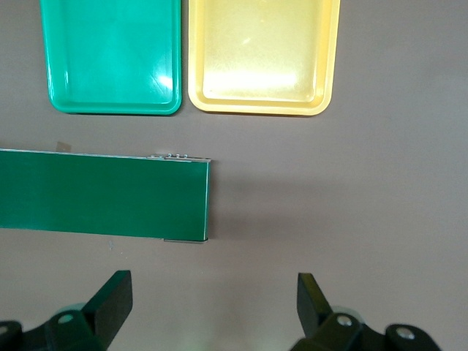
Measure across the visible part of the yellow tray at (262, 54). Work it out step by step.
Real size ≈ 26.6 cm
Edge pixels: (189, 57), (334, 57)
Size in the image = 334 - 189 = 145 px
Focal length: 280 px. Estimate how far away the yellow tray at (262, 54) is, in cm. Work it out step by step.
Depth = focal length * real size / size in the image = 280 * 26.6 / 145 = 51.4 cm
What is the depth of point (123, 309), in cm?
14.1
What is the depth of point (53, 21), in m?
0.523
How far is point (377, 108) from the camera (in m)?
0.548
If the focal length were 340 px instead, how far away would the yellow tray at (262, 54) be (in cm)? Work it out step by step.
Depth = focal length * real size / size in the image = 340 * 26.6 / 145 = 62.4 cm
